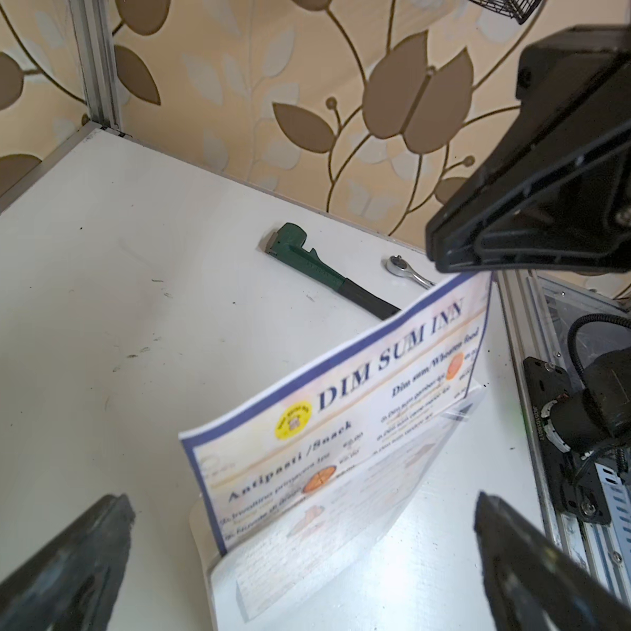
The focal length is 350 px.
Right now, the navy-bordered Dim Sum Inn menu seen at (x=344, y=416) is 5 centimeters from the gripper tips.
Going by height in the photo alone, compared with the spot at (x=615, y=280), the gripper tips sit lower.
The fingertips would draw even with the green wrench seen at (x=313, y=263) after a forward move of 41 centimeters.
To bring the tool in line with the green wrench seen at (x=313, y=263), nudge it right.
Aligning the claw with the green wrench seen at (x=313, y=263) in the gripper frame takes 2 centimeters to the right and 8 centimeters down.
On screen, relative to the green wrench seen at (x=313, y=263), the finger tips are lower.
